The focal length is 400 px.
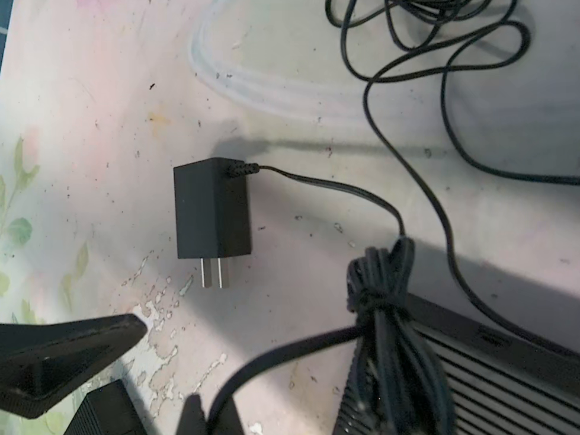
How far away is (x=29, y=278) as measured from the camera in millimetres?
353

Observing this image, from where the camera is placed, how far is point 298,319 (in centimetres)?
20.9

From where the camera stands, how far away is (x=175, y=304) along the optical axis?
0.826 ft

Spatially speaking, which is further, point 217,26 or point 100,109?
point 100,109

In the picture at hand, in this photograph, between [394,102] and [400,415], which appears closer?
[400,415]

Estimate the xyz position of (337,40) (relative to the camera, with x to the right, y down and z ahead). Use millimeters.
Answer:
(21, -80, 196)

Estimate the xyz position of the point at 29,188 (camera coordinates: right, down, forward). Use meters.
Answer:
(-0.259, -0.025, 0.354)

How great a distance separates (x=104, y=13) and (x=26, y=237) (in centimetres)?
21.9

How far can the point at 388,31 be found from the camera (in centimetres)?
18.5

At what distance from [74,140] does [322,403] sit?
267 mm

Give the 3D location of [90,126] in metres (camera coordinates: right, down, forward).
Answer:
(-0.165, -0.070, 0.300)

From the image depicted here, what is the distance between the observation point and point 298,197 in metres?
0.208

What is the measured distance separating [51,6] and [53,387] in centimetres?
33.5

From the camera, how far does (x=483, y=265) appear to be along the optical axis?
0.171m

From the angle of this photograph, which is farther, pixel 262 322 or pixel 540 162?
pixel 262 322

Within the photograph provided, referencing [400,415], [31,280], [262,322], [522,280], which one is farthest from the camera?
[31,280]

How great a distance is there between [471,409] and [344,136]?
109mm

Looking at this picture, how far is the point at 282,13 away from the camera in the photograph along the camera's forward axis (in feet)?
0.690

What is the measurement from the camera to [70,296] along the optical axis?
316mm

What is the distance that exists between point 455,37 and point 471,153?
0.044 meters

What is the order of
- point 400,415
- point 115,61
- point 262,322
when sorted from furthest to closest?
point 115,61, point 262,322, point 400,415

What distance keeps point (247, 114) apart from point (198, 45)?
0.061 m

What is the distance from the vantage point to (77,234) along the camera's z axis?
311 mm
